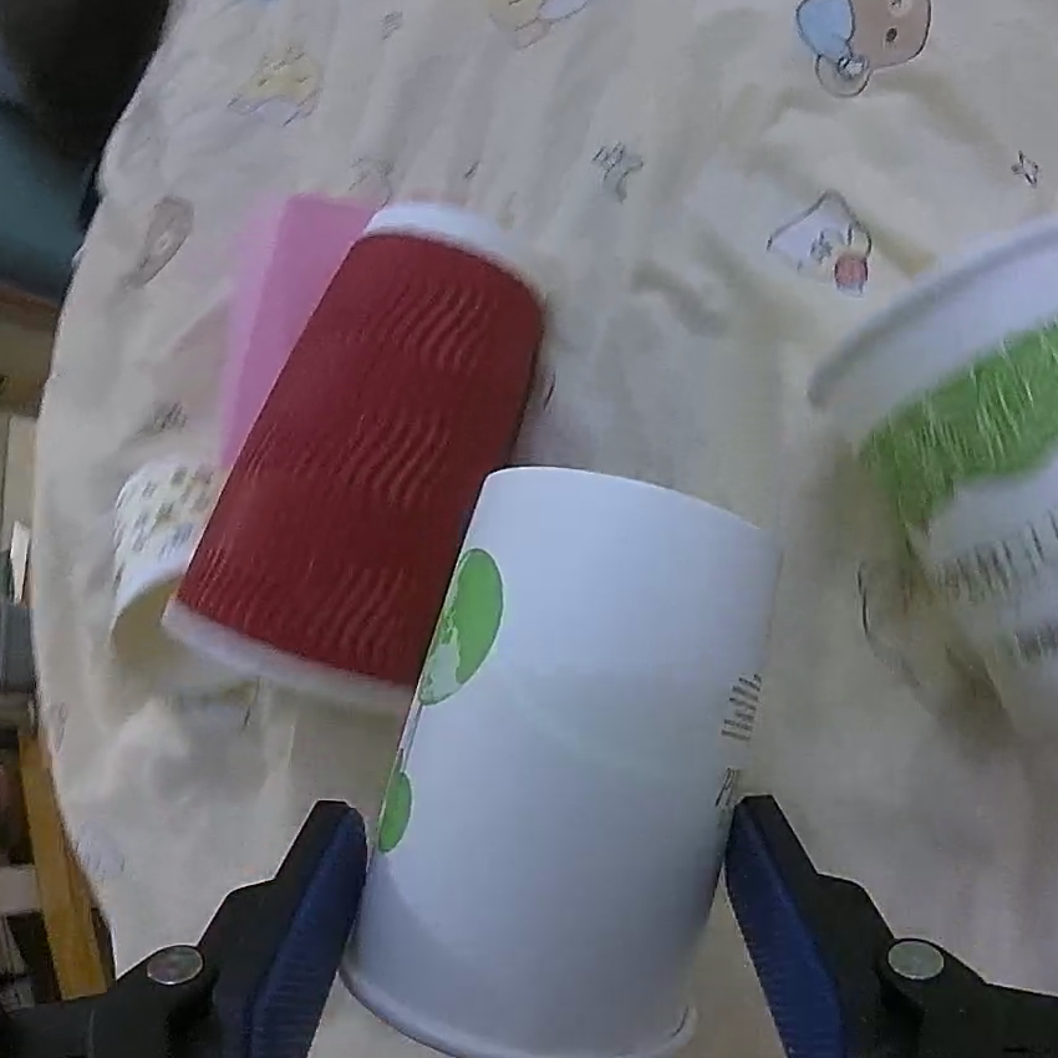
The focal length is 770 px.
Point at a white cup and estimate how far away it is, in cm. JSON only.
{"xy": [564, 783], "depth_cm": 9.5}
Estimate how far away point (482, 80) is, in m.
0.24
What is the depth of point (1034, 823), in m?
0.14
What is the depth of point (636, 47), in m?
0.21
